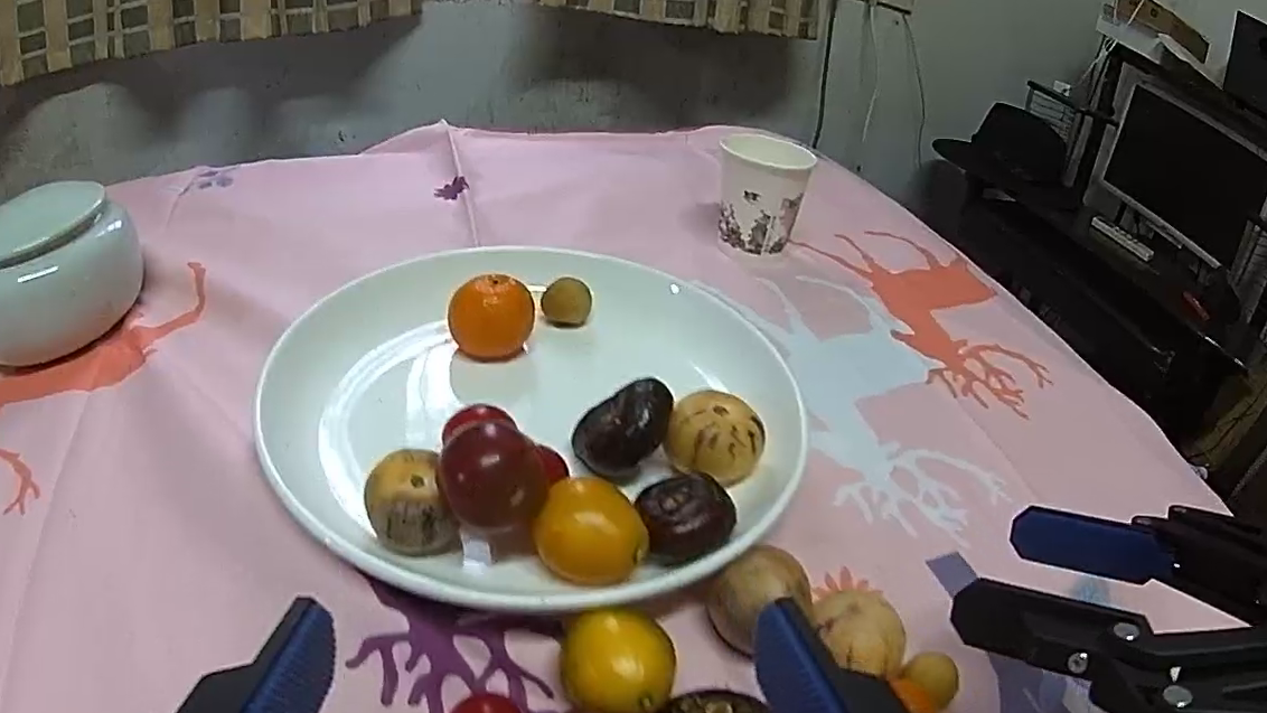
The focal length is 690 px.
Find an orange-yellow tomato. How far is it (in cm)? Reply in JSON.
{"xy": [588, 534], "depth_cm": 23.8}
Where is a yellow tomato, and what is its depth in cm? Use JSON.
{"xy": [619, 660], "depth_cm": 20.6}
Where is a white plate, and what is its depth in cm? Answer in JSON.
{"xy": [364, 377], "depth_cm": 34.6}
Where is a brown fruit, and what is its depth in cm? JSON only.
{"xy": [762, 574], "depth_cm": 23.2}
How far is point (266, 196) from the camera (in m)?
0.511
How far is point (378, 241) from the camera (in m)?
0.459
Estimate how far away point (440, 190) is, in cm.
52.2
